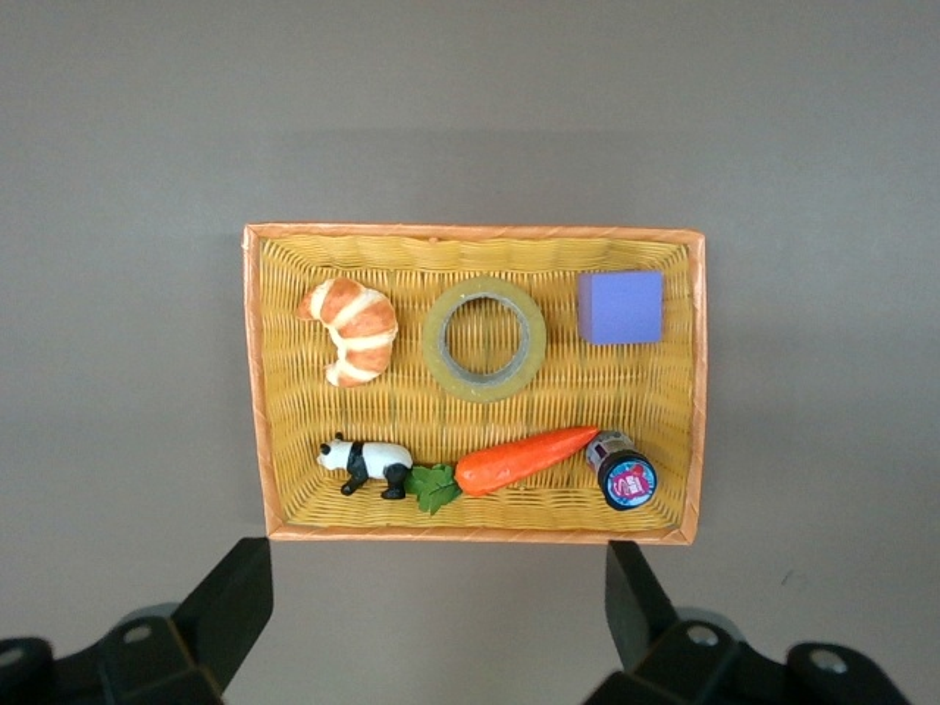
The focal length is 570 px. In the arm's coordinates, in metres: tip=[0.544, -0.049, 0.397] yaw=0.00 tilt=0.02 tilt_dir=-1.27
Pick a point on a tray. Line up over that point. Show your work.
Tray: at (472, 232)
Spot straight below the gripper: (461, 387)
Error right in the image: about 0.012 m
Error up in the image: about 0.135 m
Image right, in the arm's axes = (cos(yaw), sin(yaw)) = (cos(0.00), sin(0.00)) = (1.000, 0.000)
Image up, in the arm's axes = (-sin(yaw), cos(yaw)) = (0.000, 1.000)
Move = error right * image right + error up * image up = 0.012 * (1.000, 0.000) + 0.135 * (0.000, 1.000) = (0.012, 0.135) m
Target = tip + move = (0.544, -0.049) + (0.012, 0.135) = (0.556, 0.086) m
Length of the move = sqrt(0.012^2 + 0.135^2) = 0.136 m
Lined up already (within 0.02 m)? 0.136 >= 0.02, so no
